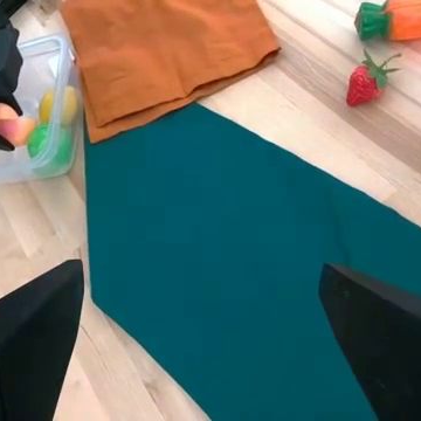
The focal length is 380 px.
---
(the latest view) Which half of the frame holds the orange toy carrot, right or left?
Right.
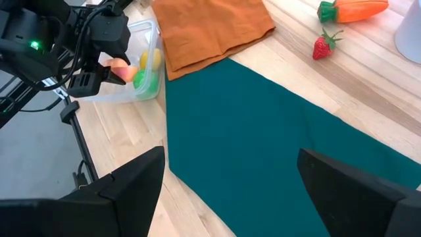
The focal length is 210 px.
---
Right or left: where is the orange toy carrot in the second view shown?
Right.
